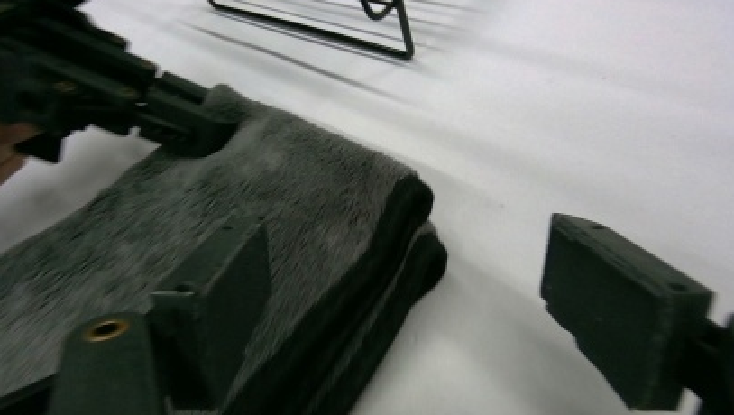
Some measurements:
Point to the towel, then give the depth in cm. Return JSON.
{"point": [287, 202], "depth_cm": 15.0}
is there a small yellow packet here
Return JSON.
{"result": false}
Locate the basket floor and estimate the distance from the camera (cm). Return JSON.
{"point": null, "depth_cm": null}
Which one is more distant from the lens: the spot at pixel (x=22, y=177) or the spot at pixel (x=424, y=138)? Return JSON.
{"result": "spot at pixel (x=22, y=177)"}
